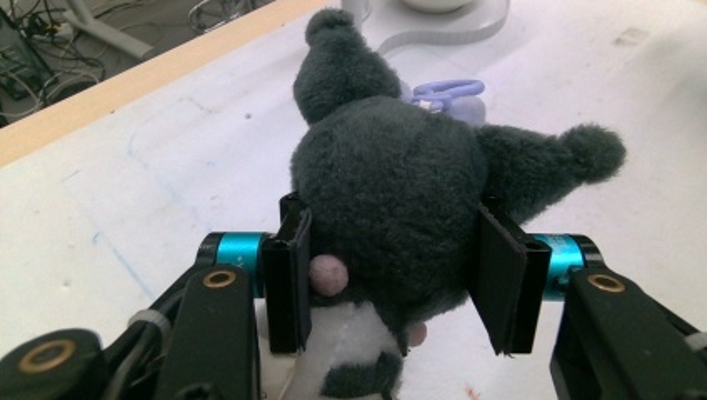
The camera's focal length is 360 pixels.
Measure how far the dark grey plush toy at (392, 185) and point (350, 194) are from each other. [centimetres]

Roughly 1.0 centimeters.

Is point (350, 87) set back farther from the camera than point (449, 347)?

no

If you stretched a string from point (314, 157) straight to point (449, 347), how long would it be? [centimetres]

Roughly 17.0 centimeters.

